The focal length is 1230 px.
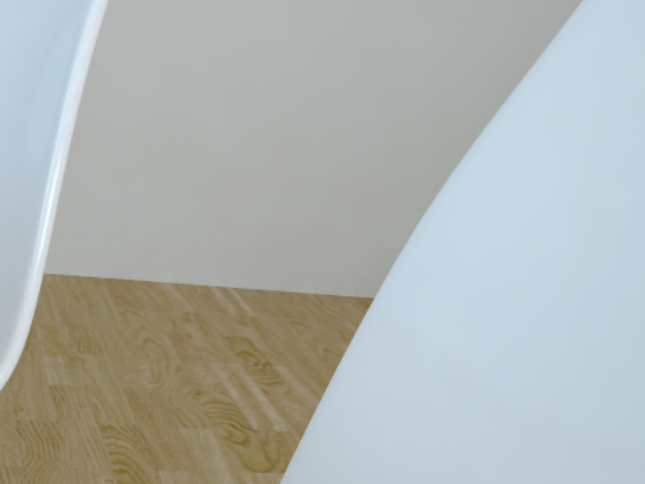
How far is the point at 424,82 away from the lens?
377 centimetres

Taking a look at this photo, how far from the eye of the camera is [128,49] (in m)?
3.49

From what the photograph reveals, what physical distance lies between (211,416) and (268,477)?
32 centimetres

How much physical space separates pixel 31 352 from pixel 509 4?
73.4 inches

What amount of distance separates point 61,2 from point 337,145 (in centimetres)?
270

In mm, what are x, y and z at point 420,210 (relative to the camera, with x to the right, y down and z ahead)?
(308, -99, 3851)

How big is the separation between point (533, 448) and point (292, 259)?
337 cm

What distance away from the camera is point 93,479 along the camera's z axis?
214 cm

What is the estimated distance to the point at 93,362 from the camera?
2792 mm

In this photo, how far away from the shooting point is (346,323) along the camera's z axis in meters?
3.49

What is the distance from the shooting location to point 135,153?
3562mm

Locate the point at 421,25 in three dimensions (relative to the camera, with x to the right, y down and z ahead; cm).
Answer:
(30, -66, 373)

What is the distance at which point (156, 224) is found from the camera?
11.9 ft

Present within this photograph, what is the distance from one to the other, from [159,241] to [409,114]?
851 millimetres

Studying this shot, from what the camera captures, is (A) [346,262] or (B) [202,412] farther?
(A) [346,262]

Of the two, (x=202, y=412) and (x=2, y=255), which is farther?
(x=202, y=412)

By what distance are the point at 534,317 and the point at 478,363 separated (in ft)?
0.09

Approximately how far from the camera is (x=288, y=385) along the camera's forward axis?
282cm

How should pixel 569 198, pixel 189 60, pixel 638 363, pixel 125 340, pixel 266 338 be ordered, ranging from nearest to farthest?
pixel 638 363 → pixel 569 198 → pixel 125 340 → pixel 266 338 → pixel 189 60

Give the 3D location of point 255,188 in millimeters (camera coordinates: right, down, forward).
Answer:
(-200, -161, 3684)

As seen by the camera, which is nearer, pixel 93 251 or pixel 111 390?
pixel 111 390

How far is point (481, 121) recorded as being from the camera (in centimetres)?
385

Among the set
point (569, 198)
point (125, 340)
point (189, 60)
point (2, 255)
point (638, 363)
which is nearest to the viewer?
point (638, 363)
